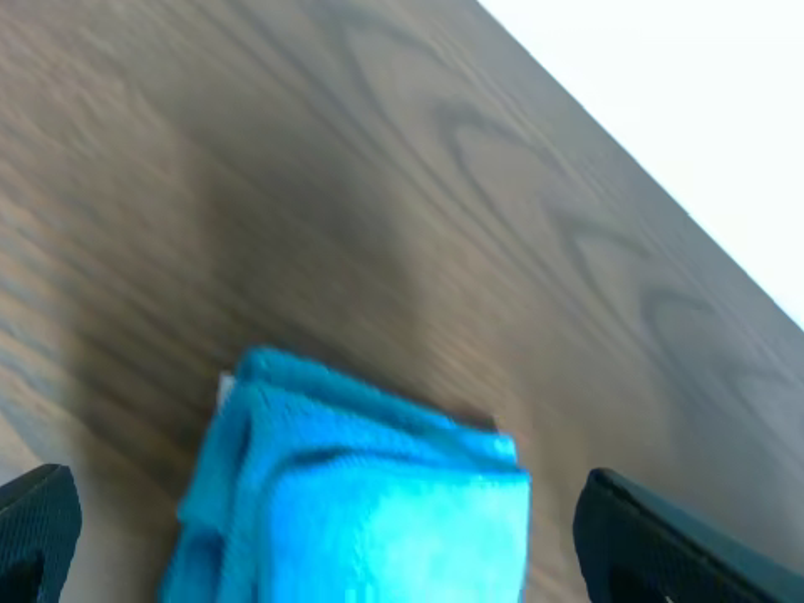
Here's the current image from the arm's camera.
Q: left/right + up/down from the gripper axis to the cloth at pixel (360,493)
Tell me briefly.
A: You'd move 14 mm right and 73 mm down.
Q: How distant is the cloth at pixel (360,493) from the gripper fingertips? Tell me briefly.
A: That's about 104 mm.
